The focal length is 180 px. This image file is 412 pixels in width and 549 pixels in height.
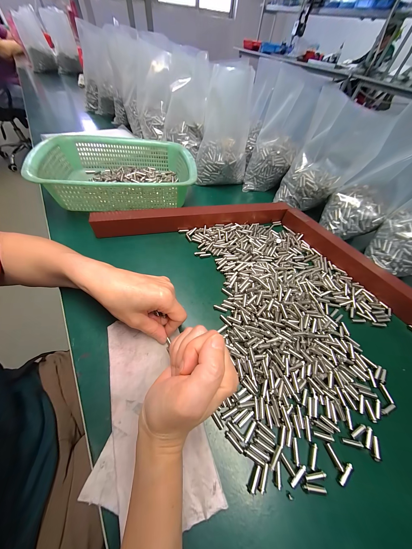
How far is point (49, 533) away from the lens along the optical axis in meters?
0.22

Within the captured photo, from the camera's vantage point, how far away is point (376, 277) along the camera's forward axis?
29.9 cm

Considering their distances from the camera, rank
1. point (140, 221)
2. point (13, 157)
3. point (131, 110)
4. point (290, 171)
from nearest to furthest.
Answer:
point (140, 221) < point (290, 171) < point (131, 110) < point (13, 157)

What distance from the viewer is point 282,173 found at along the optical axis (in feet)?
1.47

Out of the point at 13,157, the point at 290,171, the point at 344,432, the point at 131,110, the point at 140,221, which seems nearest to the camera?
the point at 344,432

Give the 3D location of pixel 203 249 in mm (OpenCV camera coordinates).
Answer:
(-5, -47, 334)

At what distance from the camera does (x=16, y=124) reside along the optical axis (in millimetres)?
1686

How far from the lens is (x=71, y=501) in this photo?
0.813ft

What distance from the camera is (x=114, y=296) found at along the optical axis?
0.18 metres

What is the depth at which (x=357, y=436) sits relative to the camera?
0.618 ft

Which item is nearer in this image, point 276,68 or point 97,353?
point 97,353

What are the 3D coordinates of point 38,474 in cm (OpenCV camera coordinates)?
(-22.7, 27.2, 24.0)

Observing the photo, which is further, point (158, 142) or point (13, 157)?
point (13, 157)

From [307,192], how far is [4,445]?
62.2 cm

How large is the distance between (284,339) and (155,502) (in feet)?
0.63

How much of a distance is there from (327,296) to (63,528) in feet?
1.58

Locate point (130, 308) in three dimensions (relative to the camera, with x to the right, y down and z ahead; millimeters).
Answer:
(-81, 37, 190)

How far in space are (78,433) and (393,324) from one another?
1.919 ft

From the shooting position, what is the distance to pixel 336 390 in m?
0.21

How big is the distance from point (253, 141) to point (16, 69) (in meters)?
2.00

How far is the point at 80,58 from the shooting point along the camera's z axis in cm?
102.0

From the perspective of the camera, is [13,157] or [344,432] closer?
[344,432]

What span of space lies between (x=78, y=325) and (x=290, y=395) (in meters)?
0.28
